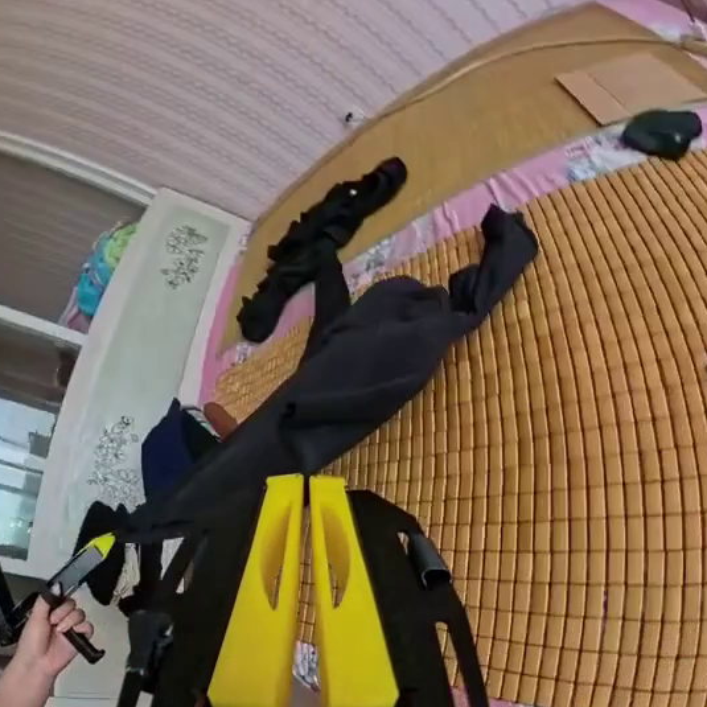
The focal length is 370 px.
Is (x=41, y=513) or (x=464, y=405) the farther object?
(x=41, y=513)

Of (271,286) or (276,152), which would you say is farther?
(276,152)

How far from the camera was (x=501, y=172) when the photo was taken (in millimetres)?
834

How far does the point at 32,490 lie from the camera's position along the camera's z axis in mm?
1015

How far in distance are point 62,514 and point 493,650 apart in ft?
4.71

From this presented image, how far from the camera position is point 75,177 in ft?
5.56

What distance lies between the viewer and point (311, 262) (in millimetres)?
1212

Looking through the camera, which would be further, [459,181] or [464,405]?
[459,181]

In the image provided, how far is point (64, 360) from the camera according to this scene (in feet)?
4.36

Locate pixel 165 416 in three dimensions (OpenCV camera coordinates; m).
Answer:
(-0.588, 0.174, 1.058)

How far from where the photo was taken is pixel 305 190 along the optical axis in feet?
5.54

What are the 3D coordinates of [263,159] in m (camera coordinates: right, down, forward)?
(-0.418, -1.026, 1.818)

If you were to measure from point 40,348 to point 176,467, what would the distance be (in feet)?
3.34

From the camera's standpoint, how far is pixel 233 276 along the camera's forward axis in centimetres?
184.7

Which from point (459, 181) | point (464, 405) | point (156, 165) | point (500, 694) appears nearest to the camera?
point (500, 694)

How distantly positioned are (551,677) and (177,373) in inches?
64.13

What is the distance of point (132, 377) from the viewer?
4.554 ft

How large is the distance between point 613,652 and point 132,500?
1481 mm

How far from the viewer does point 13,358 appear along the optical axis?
3.876 feet

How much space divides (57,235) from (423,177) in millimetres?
1867

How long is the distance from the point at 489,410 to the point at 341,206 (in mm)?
898

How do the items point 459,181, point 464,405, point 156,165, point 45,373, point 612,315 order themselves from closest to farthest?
1. point 612,315
2. point 464,405
3. point 459,181
4. point 45,373
5. point 156,165

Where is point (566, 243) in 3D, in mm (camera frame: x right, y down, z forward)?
(380, -219, 626)
